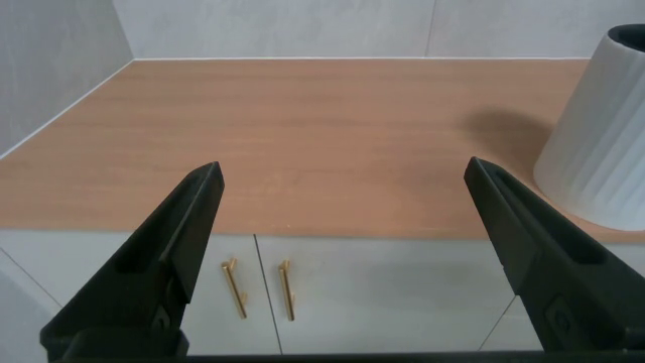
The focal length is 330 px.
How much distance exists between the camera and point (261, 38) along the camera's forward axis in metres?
0.835

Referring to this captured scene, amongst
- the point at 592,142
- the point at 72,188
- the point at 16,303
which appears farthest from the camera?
the point at 16,303

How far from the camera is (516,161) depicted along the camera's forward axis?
50.1 cm

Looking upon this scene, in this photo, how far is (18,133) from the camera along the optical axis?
0.568 metres

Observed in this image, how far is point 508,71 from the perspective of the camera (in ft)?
2.625

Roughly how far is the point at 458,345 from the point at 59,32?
3.375 ft

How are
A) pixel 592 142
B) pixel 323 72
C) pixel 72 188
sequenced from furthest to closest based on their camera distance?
pixel 323 72, pixel 72 188, pixel 592 142

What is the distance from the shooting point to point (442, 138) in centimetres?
55.6

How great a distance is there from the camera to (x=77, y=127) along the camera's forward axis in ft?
1.944

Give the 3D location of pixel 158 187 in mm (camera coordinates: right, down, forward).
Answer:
(-233, 2, 463)

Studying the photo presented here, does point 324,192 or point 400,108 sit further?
point 400,108

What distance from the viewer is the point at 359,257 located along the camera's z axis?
17.46 inches

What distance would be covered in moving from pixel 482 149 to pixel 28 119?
0.804 metres

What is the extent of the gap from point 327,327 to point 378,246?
0.963 ft

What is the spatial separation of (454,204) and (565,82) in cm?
57.0

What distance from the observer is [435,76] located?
2.539 feet

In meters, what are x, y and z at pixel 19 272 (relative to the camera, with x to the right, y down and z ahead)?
(-0.500, 0.145, 0.529)

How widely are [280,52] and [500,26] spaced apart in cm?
55.8

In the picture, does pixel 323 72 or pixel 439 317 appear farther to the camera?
pixel 323 72

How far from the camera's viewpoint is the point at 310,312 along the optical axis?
1.912ft

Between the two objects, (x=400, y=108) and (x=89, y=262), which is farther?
(x=400, y=108)

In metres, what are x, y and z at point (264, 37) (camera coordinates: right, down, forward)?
(-0.147, -0.380, 0.833)

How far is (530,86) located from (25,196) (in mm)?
969
